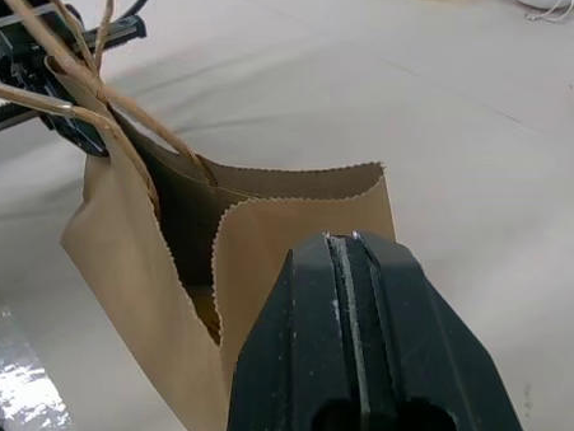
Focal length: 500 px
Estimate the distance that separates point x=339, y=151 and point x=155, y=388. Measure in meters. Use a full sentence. The real-world distance between point x=339, y=151 and point x=155, y=388 is approximately 0.209 m.
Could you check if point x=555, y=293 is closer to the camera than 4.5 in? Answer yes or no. No
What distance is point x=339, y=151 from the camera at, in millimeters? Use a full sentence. From the lens, point x=339, y=151 is about 377 mm away.
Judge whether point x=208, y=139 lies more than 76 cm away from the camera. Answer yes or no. No
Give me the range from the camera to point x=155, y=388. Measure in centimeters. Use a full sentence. The distance from the camera to point x=155, y=388 is 26.1 cm.
